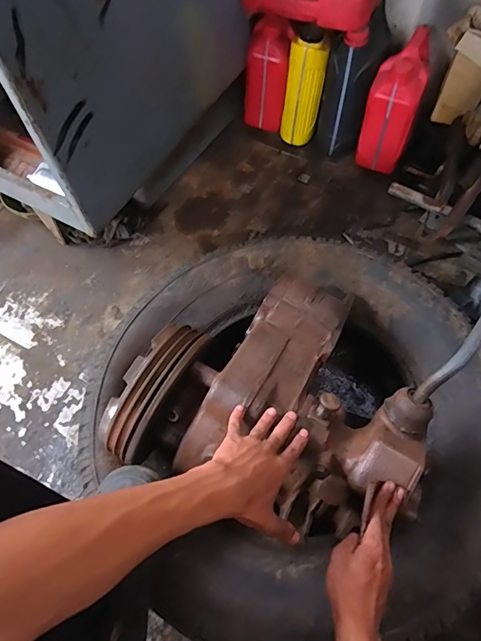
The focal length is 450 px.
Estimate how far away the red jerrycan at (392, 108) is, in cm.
106.6
